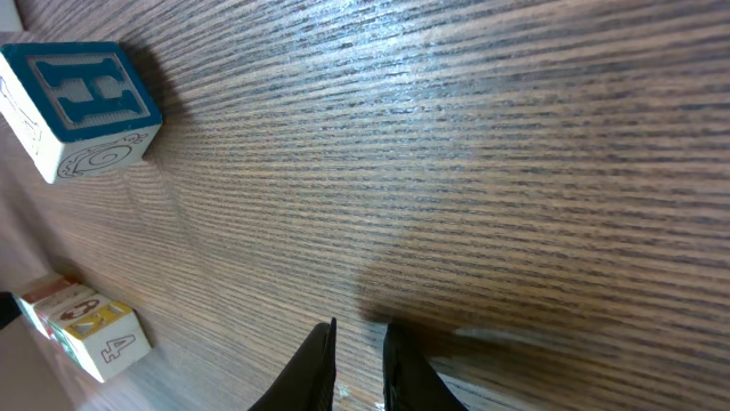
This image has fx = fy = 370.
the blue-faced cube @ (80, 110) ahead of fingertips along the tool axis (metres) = 0.032
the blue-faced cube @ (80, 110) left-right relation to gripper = left
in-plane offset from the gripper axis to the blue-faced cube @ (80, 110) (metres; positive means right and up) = (-0.079, 0.052)
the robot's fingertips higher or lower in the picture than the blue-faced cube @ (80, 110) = lower
